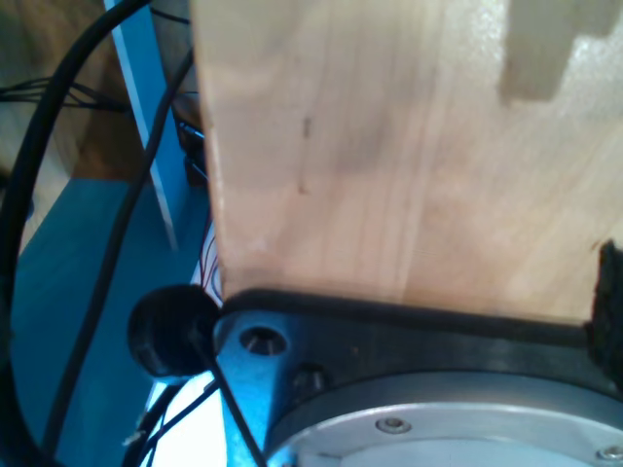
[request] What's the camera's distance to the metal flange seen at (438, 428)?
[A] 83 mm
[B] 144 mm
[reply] B
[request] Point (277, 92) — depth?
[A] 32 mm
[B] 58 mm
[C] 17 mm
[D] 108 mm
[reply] D
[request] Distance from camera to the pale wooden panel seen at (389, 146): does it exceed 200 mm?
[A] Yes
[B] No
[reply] B
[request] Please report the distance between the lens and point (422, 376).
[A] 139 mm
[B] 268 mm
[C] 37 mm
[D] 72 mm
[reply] A
